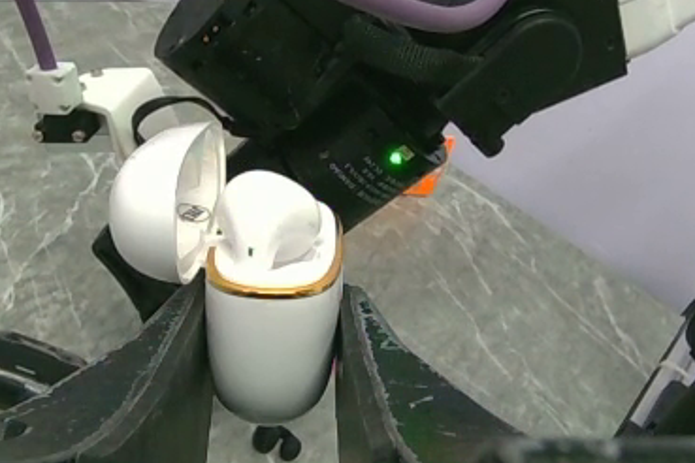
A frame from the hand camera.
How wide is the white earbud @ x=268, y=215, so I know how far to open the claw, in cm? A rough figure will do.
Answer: about 2 centimetres
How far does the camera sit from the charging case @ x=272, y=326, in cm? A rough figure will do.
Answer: about 11 centimetres
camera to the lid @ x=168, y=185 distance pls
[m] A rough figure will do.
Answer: about 0.13 metres
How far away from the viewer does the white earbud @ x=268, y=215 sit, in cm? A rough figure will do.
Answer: about 12 centimetres
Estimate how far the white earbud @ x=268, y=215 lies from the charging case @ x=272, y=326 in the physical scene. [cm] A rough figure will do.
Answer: about 2 centimetres
